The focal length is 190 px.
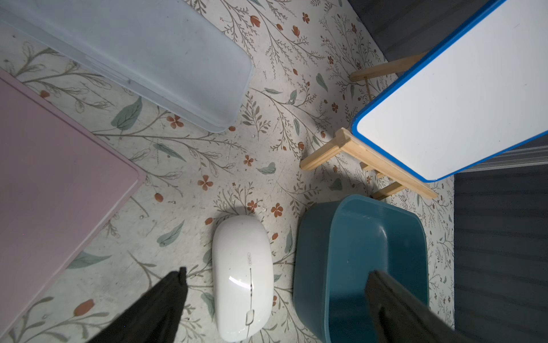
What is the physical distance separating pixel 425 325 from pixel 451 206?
2.520ft

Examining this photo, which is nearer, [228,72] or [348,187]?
[228,72]

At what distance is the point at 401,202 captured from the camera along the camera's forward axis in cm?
42.9

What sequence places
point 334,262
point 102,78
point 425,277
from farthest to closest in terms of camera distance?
point 425,277 > point 334,262 > point 102,78

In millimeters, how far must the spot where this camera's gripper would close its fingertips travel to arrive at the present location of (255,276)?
97

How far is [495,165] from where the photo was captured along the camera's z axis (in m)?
0.649

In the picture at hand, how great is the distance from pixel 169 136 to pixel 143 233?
0.274 ft

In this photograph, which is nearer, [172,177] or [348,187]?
[172,177]

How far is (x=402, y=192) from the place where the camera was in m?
0.436

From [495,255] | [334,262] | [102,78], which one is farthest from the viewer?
[495,255]

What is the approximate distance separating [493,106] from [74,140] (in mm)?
369

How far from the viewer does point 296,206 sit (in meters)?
0.258

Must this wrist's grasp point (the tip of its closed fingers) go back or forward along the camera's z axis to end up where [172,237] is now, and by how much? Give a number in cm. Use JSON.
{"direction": "forward", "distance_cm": 7.9}

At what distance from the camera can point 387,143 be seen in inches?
8.80

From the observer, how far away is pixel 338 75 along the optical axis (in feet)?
1.139

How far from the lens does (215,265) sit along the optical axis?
0.175 m

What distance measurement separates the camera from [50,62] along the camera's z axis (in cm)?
14.3

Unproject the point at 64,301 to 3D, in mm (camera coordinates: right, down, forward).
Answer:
(-145, 84, 133)

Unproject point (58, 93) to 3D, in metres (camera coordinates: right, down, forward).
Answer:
(-0.161, -0.054, 0.143)

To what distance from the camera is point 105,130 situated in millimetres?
156

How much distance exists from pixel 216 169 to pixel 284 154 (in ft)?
0.310

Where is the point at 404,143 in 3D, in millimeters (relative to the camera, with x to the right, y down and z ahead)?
(155, -30, 226)

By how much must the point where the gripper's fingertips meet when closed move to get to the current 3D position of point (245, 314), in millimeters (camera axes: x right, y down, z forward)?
(-26, 73, 82)

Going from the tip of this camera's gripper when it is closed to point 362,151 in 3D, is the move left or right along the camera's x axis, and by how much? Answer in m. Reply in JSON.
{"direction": "right", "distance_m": 0.095}

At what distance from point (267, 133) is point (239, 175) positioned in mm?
64

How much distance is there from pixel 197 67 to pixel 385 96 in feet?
0.562

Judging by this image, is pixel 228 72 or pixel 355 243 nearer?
pixel 228 72
